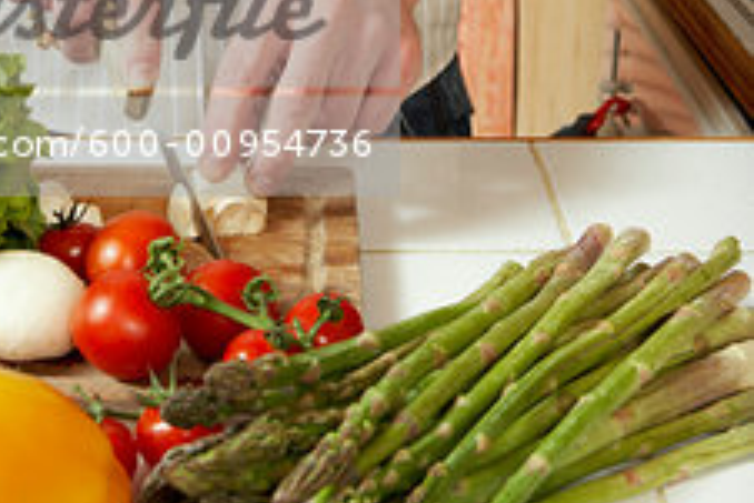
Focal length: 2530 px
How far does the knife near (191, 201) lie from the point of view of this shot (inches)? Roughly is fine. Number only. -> 55
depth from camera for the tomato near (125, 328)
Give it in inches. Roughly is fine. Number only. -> 49
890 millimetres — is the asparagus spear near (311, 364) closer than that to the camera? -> No.
